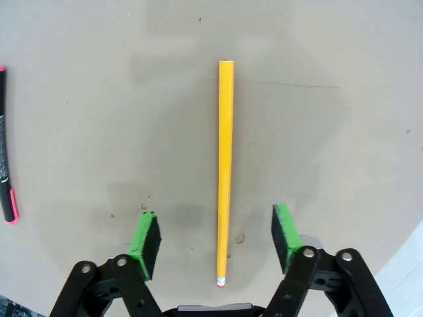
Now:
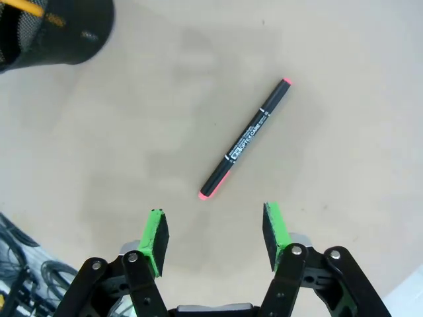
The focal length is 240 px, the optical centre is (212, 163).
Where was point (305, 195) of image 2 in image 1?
[100, 198]
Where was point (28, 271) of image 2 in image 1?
[15, 304]
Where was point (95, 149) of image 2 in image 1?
out of view
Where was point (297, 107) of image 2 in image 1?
[23, 89]
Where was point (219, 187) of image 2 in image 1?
[18, 208]
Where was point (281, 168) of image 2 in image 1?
[49, 171]
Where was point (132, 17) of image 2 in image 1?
out of view
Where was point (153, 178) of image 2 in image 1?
out of view
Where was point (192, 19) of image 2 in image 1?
out of view
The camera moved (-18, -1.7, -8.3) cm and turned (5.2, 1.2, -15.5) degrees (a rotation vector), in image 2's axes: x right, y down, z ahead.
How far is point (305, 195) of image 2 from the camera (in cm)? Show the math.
In image 1: (100, 198)
Lens distortion: too large to triangulate
Estimated depth ≈ 23.1 cm
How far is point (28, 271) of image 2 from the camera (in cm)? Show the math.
In image 1: (15, 304)
Lens distortion: too large to triangulate
Estimated depth ≈ 48.4 cm
